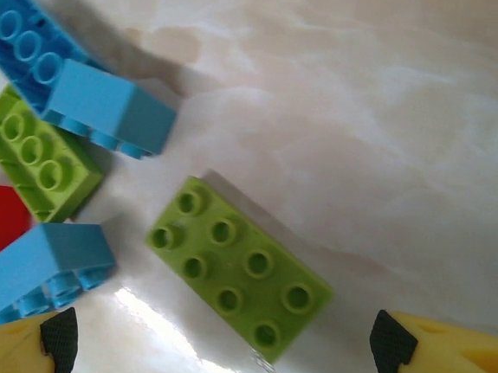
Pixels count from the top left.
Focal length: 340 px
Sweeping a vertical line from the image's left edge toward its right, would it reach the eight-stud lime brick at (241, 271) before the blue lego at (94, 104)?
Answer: no
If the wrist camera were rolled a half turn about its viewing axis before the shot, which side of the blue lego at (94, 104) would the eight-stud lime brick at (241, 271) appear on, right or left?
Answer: left
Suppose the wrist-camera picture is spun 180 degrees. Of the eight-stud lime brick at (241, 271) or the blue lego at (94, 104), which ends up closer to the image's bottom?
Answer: the blue lego
